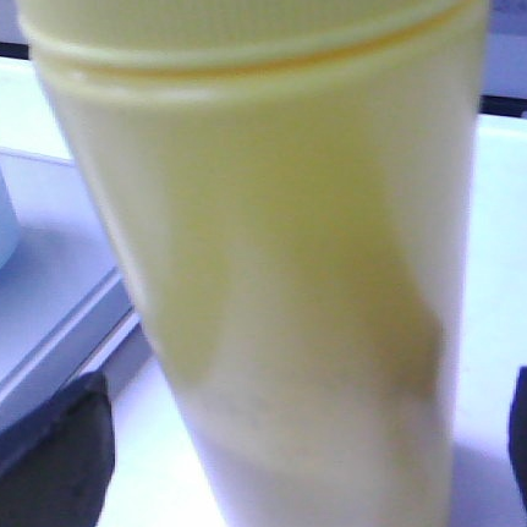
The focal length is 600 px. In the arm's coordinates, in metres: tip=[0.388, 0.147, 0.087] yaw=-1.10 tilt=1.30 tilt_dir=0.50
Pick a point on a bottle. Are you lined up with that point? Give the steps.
Bottle: at (269, 124)
Spot straight below the gripper: (337, 486)
Error right in the picture ≈ 0.000 m
Error up in the picture ≈ -0.010 m (as if seen from straight overhead; perspective puts the point's pixel above the landing spot)
Picture right, in the arm's axes = (cos(yaw), sin(yaw)) = (cos(-1.10), sin(-1.10)) = (0.454, -0.891)
Picture up, in the arm's axes = (-sin(yaw), cos(yaw)) = (0.891, 0.454)
Move = error right · picture right + error up · picture up = 0.000 · (0.454, -0.891) + (-0.010) · (0.891, 0.454) = (-0.009, -0.005) m
New position = tip + move = (0.388, 0.147) + (-0.009, -0.005) = (0.379, 0.142) m
Distance to move = √((-0.009)² + (-0.005)²) = 0.010 m
Lined up (within 0.02 m)? 0.010 < 0.02, so yes
